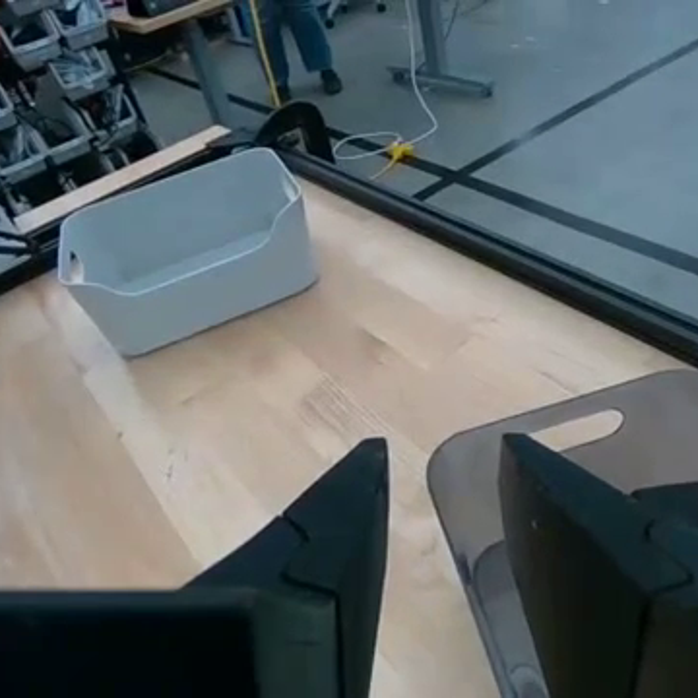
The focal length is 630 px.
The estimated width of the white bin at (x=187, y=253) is 18.1 cm.
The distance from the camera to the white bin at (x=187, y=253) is 60.2 cm.
